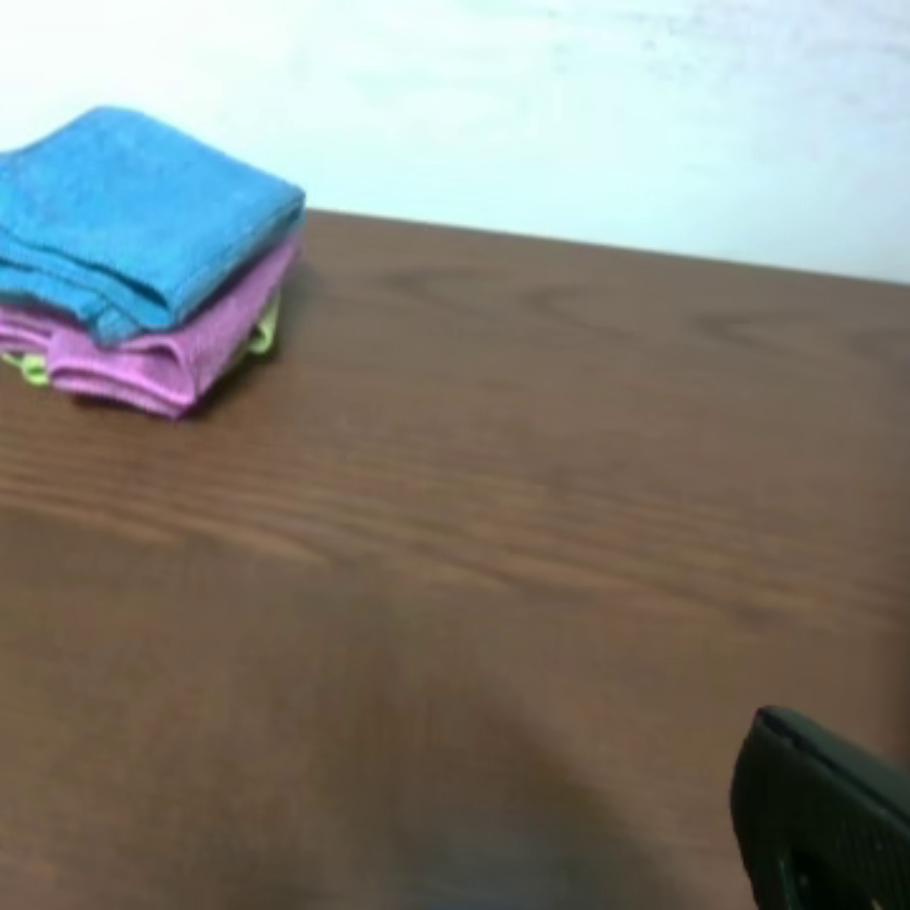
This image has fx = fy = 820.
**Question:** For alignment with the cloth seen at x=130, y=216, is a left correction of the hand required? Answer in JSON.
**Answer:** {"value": true}

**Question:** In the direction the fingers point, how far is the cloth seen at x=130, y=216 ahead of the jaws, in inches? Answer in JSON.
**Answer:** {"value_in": 12.4}

